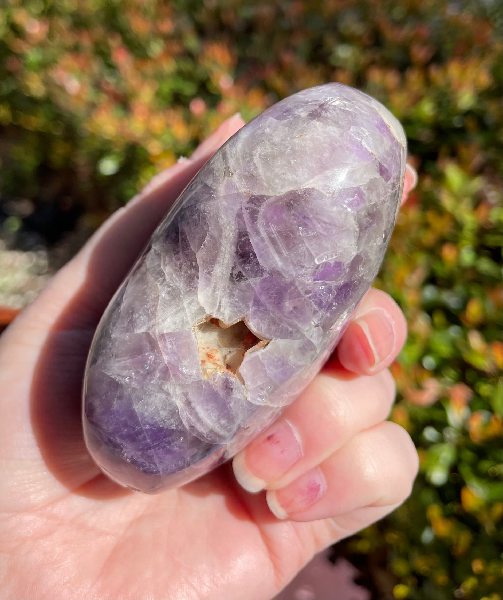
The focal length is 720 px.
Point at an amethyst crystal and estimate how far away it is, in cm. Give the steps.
Position in the image: (243, 287)
Edges: (111, 476), (372, 98)
Apparent size = sqrt((372 - 111)^2 + (476 - 98)^2) = 459 px
Physical size ≈ 9.2 cm
Depth = focal length * physical size / apparent size = 720 * 9.2 / 459 = 14.4 cm
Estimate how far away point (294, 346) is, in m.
0.145
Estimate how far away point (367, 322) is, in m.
0.173
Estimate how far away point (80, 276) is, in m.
0.190
